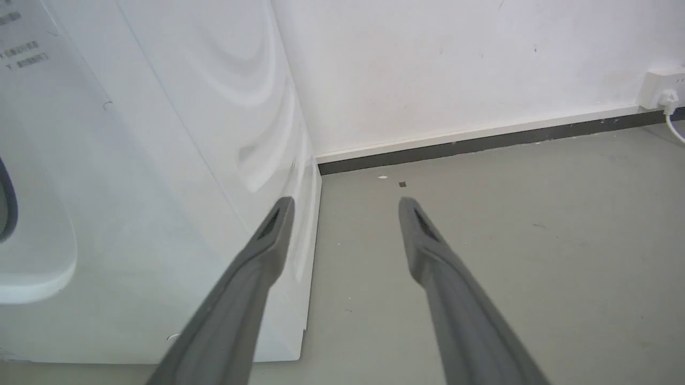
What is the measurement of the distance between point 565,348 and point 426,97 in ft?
1.817

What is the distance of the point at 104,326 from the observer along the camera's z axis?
1.074 ft

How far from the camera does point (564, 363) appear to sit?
336mm

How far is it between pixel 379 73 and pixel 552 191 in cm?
47.5

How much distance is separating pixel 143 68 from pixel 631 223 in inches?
29.93

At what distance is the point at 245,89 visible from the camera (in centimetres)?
33.9

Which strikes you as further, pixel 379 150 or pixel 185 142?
pixel 379 150

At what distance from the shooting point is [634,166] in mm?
576

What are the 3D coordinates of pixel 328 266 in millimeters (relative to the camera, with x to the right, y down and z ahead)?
(-24, 156, 543)

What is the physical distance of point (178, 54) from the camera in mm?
215

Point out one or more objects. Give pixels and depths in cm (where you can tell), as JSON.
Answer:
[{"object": "white washing machine", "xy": [133, 177], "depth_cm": 17.7}, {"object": "socket", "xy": [661, 89]}]

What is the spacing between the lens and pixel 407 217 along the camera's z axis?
3.95 inches

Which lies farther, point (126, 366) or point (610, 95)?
point (610, 95)

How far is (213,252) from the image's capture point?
0.744 ft

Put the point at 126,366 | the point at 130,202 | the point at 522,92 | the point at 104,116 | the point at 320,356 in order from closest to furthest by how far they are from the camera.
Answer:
the point at 104,116
the point at 130,202
the point at 320,356
the point at 126,366
the point at 522,92

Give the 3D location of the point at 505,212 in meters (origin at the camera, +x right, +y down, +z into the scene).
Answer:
(0.355, 0.045, 0.559)

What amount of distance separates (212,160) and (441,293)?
0.760 feet

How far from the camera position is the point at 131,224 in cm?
20.5
